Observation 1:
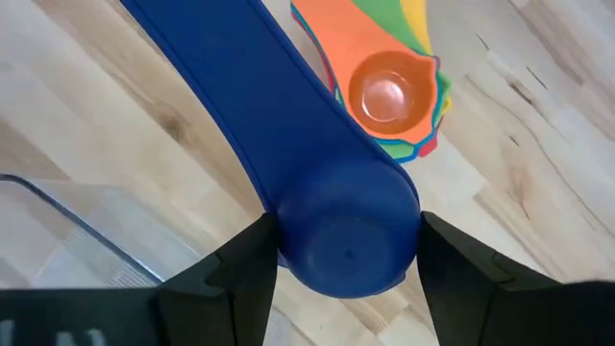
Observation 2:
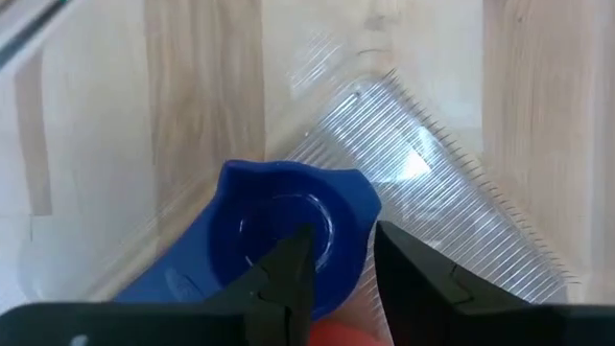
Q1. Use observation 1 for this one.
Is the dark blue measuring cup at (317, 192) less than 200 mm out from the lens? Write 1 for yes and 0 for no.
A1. 1

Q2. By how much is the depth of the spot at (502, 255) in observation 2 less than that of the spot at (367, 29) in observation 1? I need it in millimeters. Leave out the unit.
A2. 74

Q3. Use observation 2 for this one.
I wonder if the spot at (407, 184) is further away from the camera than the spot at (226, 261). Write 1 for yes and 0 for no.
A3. 1

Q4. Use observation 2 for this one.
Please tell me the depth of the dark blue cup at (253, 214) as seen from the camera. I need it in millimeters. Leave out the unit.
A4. 123

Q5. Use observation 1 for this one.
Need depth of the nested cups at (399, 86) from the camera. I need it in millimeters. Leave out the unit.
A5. 225

